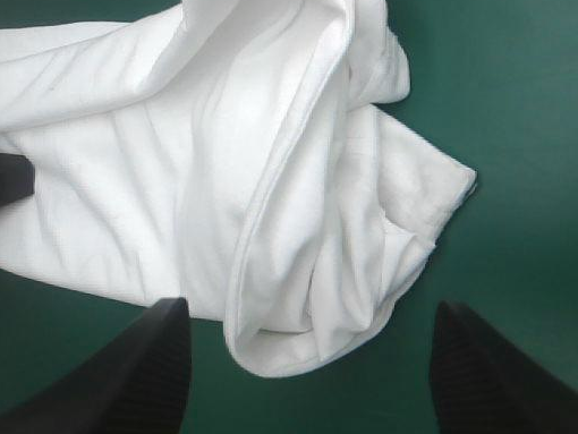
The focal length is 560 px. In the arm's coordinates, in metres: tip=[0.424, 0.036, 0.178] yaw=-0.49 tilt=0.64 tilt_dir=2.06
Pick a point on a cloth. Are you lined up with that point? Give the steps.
Cloth: pixel (221, 167)
Where the gripper would land if it went straight down: (449, 277)
Gap right in the picture ≈ -0.080 m
Gap up in the picture ≈ 0.039 m
Picture right, in the arm's axes = (cos(yaw), sin(yaw)) = (cos(-0.49), sin(-0.49)) = (0.882, -0.471)
Picture up, in the arm's axes = (-sin(yaw), cos(yaw)) = (0.471, 0.882)
Move = gap right × picture right + gap up × picture up = -0.080 × (0.882, -0.471) + 0.039 × (0.471, 0.882) = (-0.052, 0.072) m
Target = tip + move = (0.424, 0.036) + (-0.052, 0.072) = (0.372, 0.108) m
Distance to move = √((-0.052)² + 0.072²) = 0.089 m
Lined up (within 0.02 m)? 0.089 ≥ 0.02, so no
